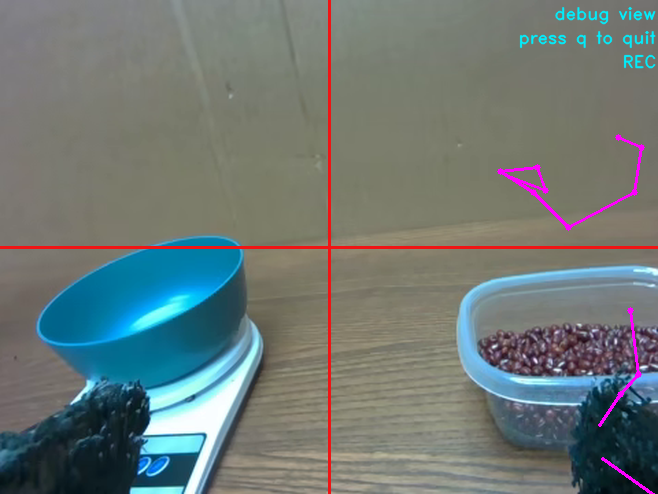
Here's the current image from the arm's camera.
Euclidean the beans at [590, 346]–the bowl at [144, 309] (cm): 40
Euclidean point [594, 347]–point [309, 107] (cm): 44
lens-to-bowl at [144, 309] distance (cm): 46
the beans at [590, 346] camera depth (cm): 29
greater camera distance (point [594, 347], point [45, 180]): point [45, 180]
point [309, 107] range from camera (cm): 59
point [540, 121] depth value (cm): 53
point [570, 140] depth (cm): 53
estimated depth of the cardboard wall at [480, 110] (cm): 54
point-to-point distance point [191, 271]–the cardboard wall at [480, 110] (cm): 39
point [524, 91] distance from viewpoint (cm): 52
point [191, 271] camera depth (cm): 47
